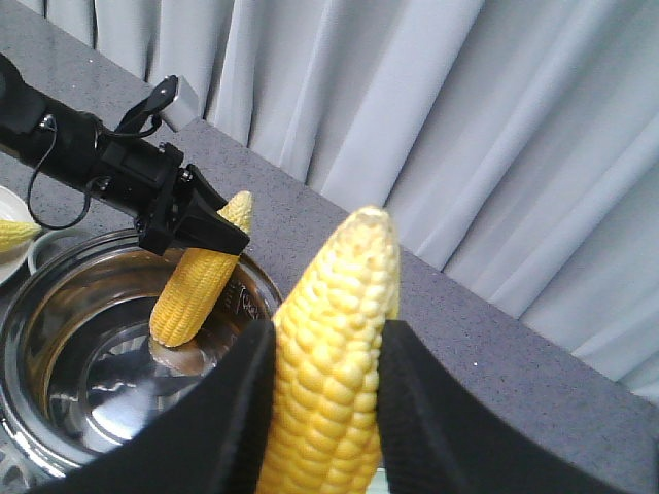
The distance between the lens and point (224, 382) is 9 cm.
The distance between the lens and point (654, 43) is 49 cm.
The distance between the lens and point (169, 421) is 8 cm.
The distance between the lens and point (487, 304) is 74 cm.
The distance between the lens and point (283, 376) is 11 cm.
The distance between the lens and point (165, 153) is 42 cm.
